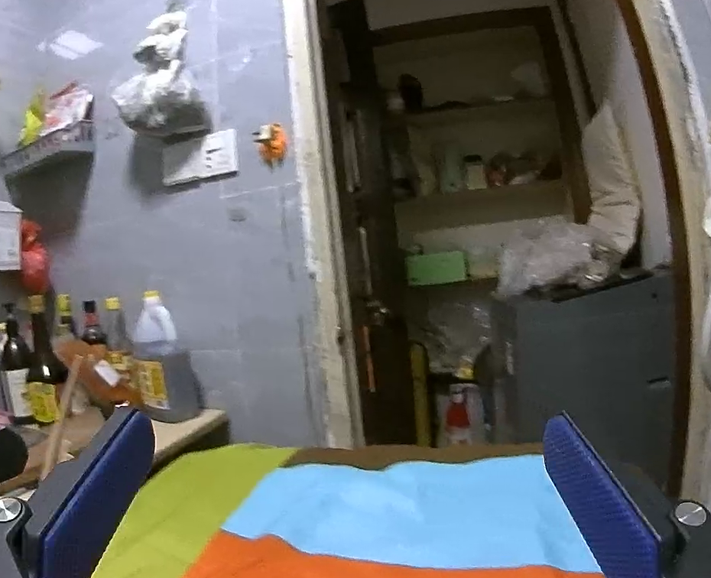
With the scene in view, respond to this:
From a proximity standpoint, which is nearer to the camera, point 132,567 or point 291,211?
point 132,567

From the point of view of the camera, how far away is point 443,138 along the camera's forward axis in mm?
2028

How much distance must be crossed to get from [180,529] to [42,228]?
36.82 inches

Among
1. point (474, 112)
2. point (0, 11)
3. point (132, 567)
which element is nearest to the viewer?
point (132, 567)

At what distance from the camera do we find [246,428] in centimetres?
89.0

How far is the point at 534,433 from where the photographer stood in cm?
110.0

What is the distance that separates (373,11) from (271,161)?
1556 mm

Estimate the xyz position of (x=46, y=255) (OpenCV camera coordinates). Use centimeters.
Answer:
(-73.2, -7.4, 94.0)

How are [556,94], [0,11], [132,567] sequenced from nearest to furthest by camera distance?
[132,567] < [0,11] < [556,94]

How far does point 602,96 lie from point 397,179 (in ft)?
3.134

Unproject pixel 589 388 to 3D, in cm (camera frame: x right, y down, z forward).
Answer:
(59.2, 25.3, 107.0)

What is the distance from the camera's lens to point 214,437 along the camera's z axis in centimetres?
90.0

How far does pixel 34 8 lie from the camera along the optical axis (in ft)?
3.011

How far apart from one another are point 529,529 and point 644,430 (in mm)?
941

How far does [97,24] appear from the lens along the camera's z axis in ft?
3.049

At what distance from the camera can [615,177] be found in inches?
54.84

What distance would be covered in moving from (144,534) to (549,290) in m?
1.107

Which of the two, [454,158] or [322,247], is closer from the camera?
[322,247]

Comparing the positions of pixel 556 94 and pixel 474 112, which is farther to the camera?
pixel 474 112

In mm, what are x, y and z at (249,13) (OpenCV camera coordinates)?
(-216, -568, 834)

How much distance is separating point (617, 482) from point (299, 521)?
405 mm

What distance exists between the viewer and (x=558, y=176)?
74.85 inches

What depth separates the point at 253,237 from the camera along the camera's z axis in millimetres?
860
